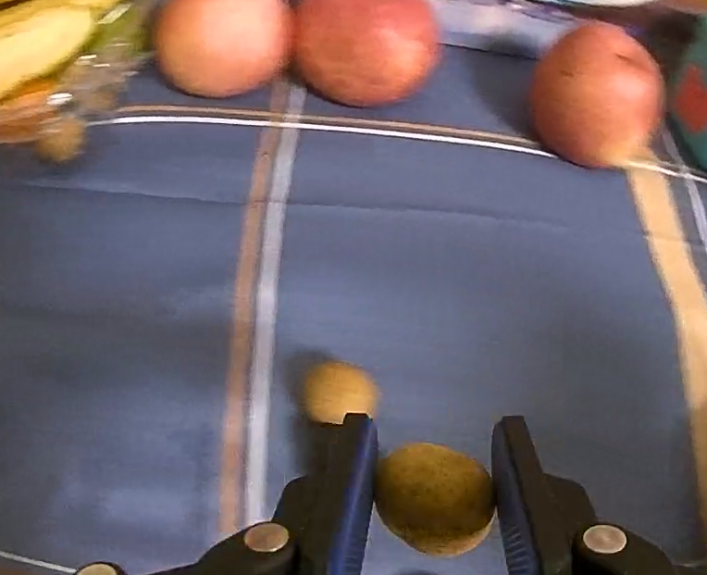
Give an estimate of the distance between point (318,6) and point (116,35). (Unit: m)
approximately 0.103 m
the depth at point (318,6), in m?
approximately 0.262 m
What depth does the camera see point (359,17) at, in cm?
approximately 25.8 cm
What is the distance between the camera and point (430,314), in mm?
approximately 240 mm
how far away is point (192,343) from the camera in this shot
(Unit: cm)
approximately 22.5 cm
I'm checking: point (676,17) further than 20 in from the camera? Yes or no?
no
